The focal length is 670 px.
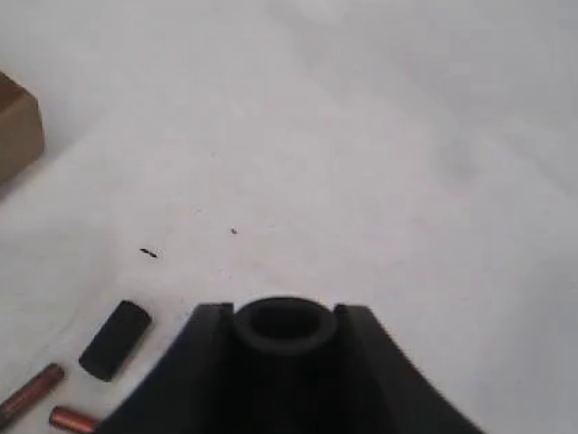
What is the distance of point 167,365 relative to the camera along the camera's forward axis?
3.67 inches

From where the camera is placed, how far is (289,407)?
104 millimetres

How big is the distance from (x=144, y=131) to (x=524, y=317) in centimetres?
22.5

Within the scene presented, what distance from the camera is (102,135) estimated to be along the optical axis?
357 mm

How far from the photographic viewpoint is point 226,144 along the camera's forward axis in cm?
37.1

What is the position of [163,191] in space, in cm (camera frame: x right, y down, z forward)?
(-6.6, -1.4, 35.0)

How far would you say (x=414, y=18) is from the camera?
439 mm

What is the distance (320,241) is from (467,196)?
3.72 inches

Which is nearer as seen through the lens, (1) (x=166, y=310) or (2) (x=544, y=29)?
(1) (x=166, y=310)

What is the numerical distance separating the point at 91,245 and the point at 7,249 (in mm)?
38

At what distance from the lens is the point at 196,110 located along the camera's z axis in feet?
1.24

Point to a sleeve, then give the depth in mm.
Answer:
(283, 422), 106 mm

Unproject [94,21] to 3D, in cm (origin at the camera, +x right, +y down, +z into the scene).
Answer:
(-11.5, -11.6, 39.0)

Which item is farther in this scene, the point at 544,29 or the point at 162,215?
the point at 544,29

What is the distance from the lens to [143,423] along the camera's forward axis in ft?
0.26

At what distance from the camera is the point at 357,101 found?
1.319 ft

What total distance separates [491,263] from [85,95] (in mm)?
241
